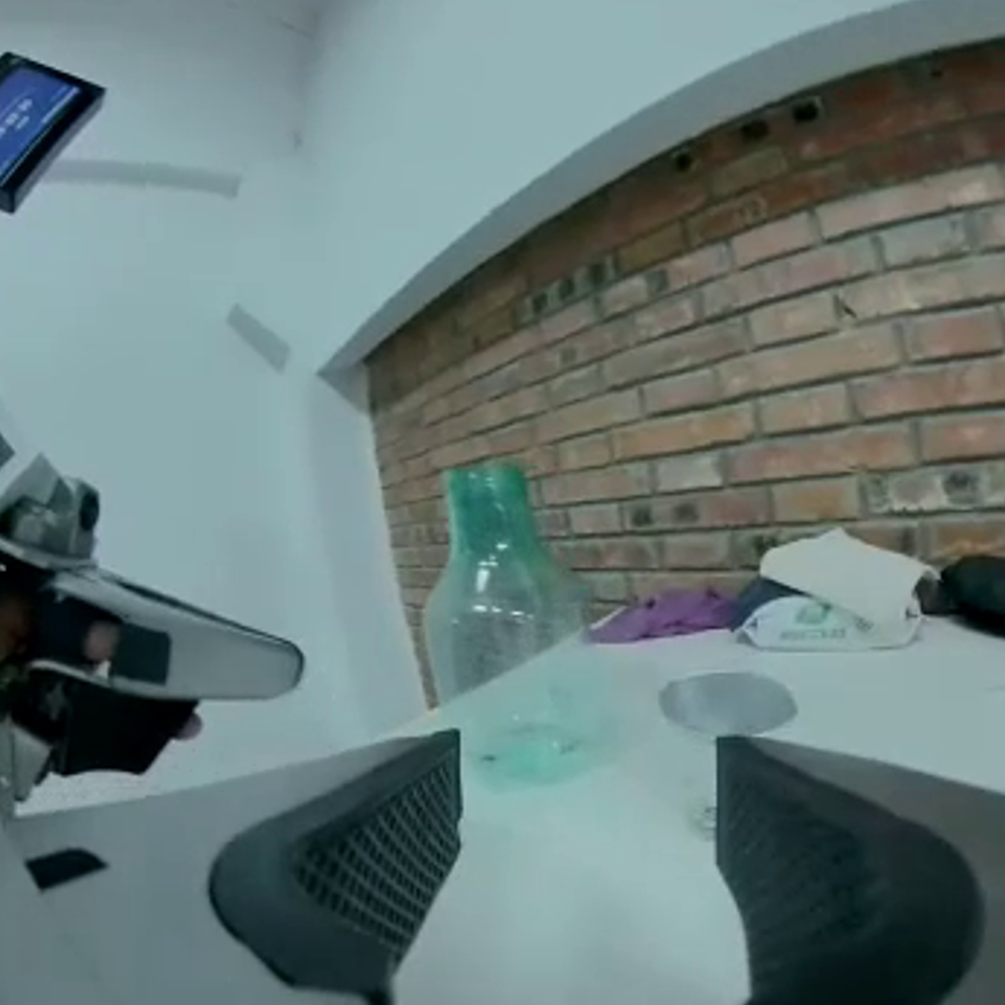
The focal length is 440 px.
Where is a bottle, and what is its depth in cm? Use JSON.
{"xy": [496, 598], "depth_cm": 29.5}
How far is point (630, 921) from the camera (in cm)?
17.3
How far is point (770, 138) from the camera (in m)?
0.465
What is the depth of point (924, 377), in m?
0.416
